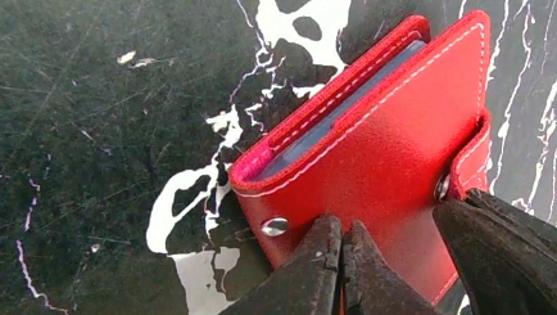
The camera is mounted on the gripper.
Prompt: Depth estimate for the point at (111, 165), please.
Response: Depth: 10.9 centimetres.

Prompt: In this picture, how far from the camera is the point at (538, 63)?
Response: Its depth is about 21.5 centimetres.

Prompt: Looking at this photo, is the point at (9, 224) farther from the camera than the point at (402, 153)? (Y/N)
Response: N

Prompt: Distance from camera to the point at (372, 23) minus distance to the point at (284, 307): what is it?
Response: It's 5.5 centimetres deeper.

